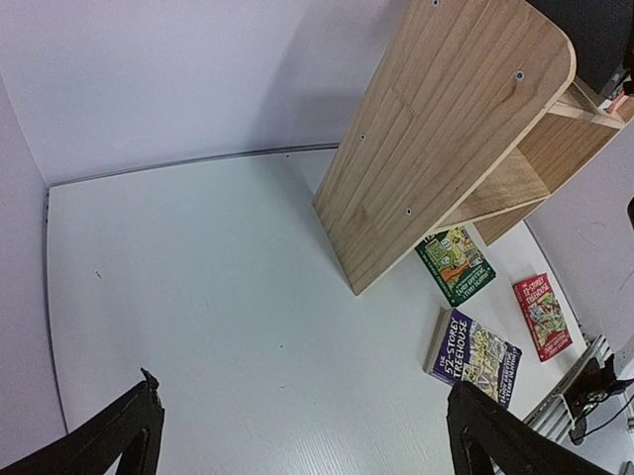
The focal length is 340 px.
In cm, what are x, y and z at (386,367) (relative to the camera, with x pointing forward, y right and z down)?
(50.9, 12.8, 22.0)

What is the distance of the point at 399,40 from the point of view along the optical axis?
0.35 m

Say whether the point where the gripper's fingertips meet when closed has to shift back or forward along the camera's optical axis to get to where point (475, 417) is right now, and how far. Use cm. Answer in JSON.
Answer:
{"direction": "back", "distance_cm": 1.8}

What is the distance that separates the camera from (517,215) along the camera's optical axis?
0.63m

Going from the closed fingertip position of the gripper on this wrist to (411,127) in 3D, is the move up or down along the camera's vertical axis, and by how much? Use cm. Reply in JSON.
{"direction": "up", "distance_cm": 17.6}

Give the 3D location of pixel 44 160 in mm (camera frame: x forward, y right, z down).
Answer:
(459, -463, -125)

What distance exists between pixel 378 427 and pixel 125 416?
483mm

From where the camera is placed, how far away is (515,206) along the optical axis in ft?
1.60

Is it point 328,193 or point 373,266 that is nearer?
point 373,266

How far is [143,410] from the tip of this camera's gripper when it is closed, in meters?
0.05

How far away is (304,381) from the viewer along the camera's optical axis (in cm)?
46.4

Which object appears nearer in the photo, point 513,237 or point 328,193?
point 328,193

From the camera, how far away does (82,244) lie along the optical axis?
0.47 metres

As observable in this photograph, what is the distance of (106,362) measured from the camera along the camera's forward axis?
0.39 meters

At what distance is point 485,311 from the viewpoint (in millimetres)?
624

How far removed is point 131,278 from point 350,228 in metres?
0.35

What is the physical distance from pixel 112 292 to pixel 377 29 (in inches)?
24.68

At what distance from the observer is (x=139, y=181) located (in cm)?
55.8

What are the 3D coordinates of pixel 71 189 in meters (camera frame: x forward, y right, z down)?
(0.507, -0.428, -0.077)

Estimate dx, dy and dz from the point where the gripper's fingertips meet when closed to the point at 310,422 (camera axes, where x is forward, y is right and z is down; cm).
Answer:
(34.0, 0.4, 22.0)

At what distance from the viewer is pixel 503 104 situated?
25.5 cm

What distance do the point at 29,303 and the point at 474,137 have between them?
0.58 metres

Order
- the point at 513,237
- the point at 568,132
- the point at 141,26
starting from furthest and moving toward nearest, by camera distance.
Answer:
the point at 513,237
the point at 568,132
the point at 141,26

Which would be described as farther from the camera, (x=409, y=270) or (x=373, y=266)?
(x=409, y=270)

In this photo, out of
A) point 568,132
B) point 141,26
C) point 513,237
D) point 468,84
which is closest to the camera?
point 468,84

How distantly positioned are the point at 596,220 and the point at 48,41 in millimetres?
1179

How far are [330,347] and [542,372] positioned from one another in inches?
20.11
